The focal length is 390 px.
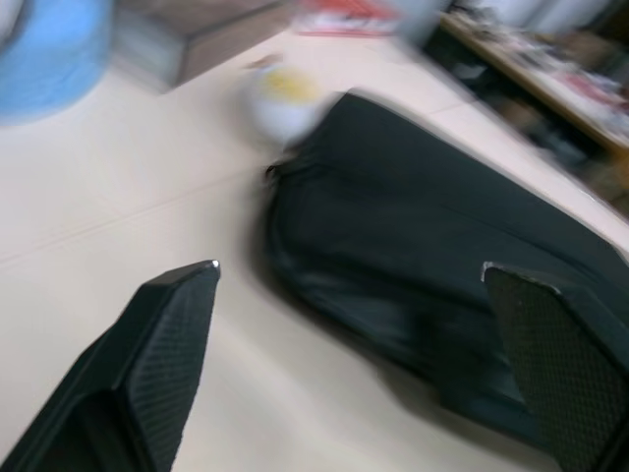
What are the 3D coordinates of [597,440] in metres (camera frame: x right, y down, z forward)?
(0.045, 0.033, 0.061)

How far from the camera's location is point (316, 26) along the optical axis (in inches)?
25.87

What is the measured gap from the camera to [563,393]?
2.73 inches

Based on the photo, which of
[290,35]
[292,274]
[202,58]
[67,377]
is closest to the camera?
[67,377]

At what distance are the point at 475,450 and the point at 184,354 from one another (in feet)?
0.65

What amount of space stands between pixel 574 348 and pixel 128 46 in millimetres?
416

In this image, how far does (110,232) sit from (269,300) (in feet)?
0.35

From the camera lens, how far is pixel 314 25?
65.2 centimetres

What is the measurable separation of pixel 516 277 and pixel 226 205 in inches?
9.14

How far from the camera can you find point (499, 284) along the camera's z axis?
94mm

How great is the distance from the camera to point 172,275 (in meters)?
0.08

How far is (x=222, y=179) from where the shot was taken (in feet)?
1.00

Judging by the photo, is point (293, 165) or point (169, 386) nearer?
point (169, 386)

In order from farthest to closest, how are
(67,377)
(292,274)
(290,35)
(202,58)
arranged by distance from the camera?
(290,35) > (202,58) > (292,274) > (67,377)

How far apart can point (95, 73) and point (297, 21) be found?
40.4 centimetres

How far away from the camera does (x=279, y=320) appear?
0.23 meters

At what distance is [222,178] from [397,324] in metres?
0.18

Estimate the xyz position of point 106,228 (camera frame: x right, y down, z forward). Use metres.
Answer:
(-0.128, -0.004, 0.235)

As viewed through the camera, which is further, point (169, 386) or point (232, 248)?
point (232, 248)

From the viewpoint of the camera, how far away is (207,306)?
9.1 centimetres

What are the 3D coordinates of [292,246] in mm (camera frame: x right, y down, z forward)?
(-14, 7, 237)

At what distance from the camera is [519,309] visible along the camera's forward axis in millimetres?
85

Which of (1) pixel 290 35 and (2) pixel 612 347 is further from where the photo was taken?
(1) pixel 290 35
